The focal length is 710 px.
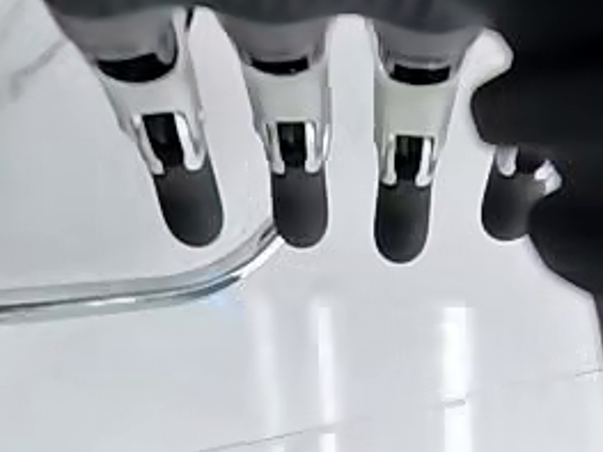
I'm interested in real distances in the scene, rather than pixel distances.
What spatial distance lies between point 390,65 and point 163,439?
45.0 cm

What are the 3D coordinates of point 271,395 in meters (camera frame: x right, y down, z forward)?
(-0.026, 0.134, 0.562)

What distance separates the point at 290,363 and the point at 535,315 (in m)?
0.246

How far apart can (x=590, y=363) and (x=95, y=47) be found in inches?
25.64

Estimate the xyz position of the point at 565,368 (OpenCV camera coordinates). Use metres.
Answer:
(0.256, 0.136, 0.664)

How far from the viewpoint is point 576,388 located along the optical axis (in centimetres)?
66.9

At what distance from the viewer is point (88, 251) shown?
0.521 meters

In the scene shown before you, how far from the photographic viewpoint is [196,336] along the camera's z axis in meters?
0.543

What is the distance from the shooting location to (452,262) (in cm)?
62.1

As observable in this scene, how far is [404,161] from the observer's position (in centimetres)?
16.3

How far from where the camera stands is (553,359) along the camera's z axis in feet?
2.163

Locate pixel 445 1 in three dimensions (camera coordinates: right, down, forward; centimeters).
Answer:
(1.4, -2.2, 7.6)

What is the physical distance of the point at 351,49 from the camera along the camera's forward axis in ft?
1.947

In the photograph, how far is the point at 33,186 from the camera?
512 mm

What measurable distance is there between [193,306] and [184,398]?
0.069 meters

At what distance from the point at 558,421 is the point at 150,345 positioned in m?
0.397

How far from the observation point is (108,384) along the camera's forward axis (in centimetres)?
52.0
